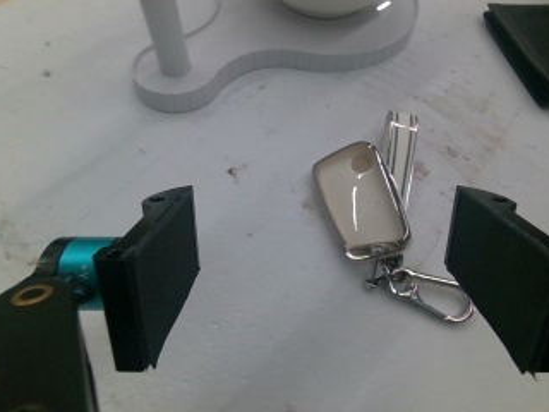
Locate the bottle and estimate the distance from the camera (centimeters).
I'd need a view that shows the bottle, and this one doesn't.
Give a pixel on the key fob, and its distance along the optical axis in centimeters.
(361, 206), 20 centimetres
